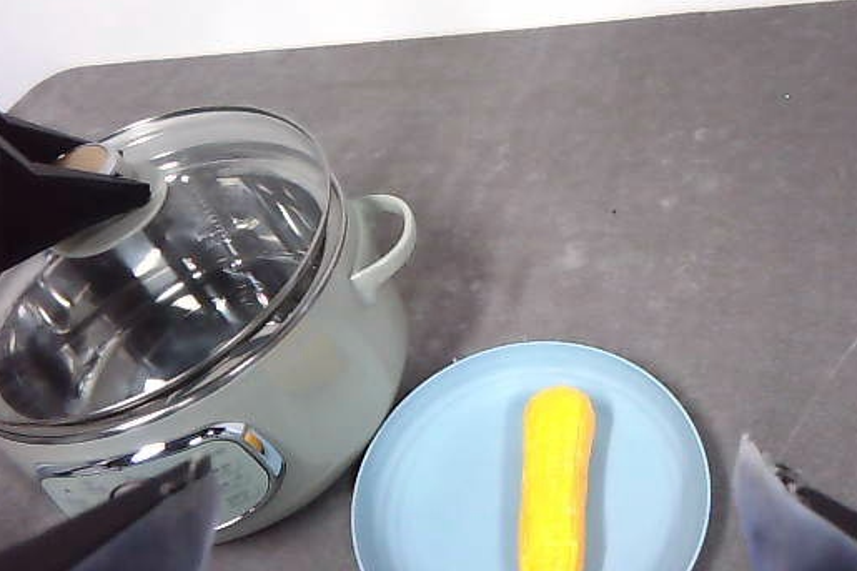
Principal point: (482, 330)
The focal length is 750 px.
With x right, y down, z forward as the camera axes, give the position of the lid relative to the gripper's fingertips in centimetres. -24.5, -3.5, 37.6
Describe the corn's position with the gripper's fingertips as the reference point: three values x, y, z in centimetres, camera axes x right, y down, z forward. 4.4, 2.2, 29.0
